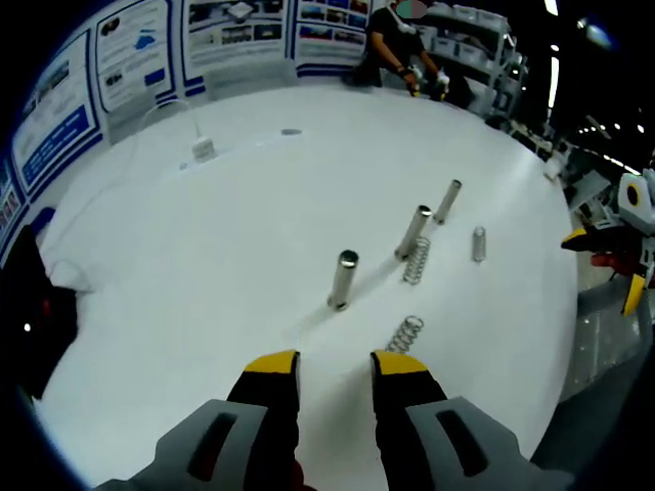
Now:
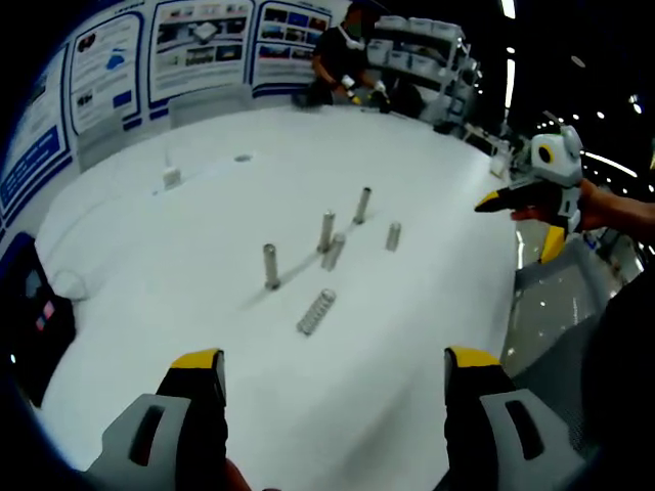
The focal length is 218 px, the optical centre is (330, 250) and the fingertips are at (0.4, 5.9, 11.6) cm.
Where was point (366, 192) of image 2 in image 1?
[456, 186]
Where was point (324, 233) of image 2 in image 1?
[410, 236]
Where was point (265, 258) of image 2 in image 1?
[338, 269]
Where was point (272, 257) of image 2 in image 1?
[347, 271]
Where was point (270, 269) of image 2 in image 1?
[341, 284]
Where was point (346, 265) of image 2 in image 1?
[433, 277]
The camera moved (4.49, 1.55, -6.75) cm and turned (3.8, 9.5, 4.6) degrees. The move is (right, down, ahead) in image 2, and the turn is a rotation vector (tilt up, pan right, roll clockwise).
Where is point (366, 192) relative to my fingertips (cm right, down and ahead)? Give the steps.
In image 1: (456, 186)
Lens distortion: too large to triangulate
Depth ≈ 28.5 cm
Right of the camera ≈ 4.9 cm
Down from the camera ≈ -7.9 cm
From the fingertips = (right, down, depth) - fingertips = (4.9, -7.9, 28.5) - (0.4, 5.9, 11.6) = (4.5, -13.8, 16.9) cm
If I closed now, would that point be between the fingertips? no
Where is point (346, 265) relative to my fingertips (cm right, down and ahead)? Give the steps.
In image 1: (433, 277)
Lens distortion: too large to triangulate
Depth ≈ 26.3 cm
Right of the camera = (x - centre x) × depth / focal length = (346 - 330) × 26.3 / 218 = 1.9 cm
Down from the camera = (y - centre y) × depth / focal length = (265 - 250) × 26.3 / 218 = 1.8 cm
From the fingertips = (right, down, depth) - fingertips = (1.9, 1.8, 26.3) - (0.4, 5.9, 11.6) = (1.5, -4.1, 14.7) cm
If I closed now, would that point be between the fingertips? no
